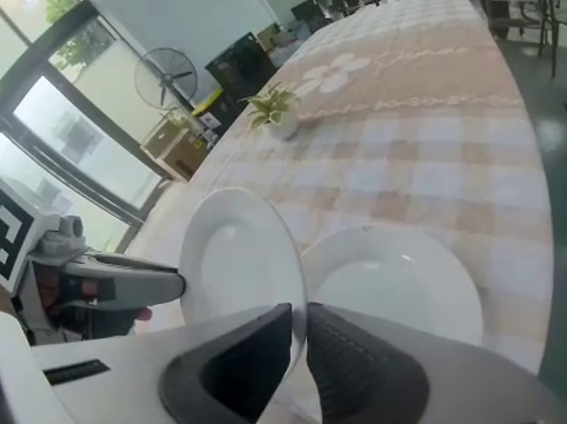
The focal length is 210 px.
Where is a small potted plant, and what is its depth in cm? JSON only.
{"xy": [275, 105], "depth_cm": 29.0}
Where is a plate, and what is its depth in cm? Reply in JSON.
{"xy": [394, 274], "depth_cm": 14.5}
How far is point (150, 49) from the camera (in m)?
1.852
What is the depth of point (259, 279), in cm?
13.3
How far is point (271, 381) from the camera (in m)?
0.082
